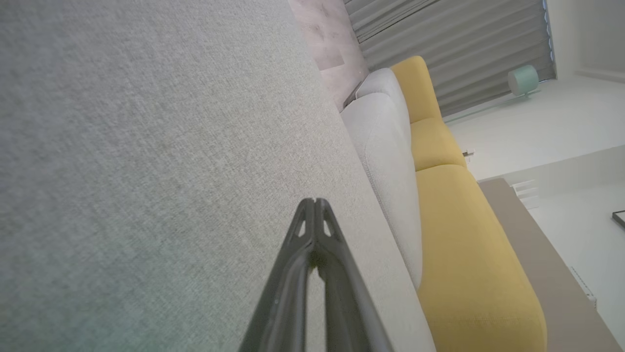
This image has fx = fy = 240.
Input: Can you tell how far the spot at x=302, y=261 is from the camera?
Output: Its depth is about 2.9 inches.
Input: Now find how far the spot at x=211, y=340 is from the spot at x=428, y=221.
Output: 48.0 inches
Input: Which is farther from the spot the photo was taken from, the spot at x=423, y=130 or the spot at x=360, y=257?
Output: The spot at x=423, y=130, it's more distant.
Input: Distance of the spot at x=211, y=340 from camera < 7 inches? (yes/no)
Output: Yes
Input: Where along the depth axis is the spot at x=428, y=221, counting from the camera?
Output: It's 45.9 inches away.
